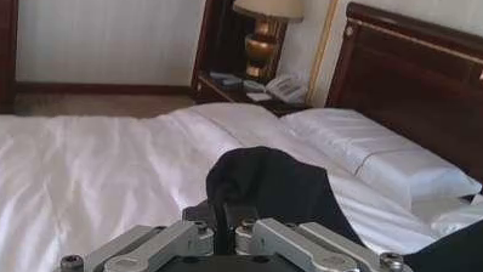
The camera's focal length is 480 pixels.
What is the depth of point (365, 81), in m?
2.424
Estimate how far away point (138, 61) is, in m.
4.030
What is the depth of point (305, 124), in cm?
224.7
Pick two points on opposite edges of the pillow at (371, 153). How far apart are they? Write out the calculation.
Actual span ≈ 73.3 cm
Opposite edges: (300, 113), (449, 197)
Apparent span = √((449 − 300)² + (197 − 113)²) = 171 px
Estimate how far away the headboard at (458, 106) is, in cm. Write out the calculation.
Actual span ≈ 51.7 cm
Opposite edges: (445, 157), (477, 36)
Apparent span = √((477 − 445)² + (157 − 36)²) = 125 px
Distance from the camera = focal length × actual span / apparent span = 480 × 51.7 / 125 = 198.5 cm
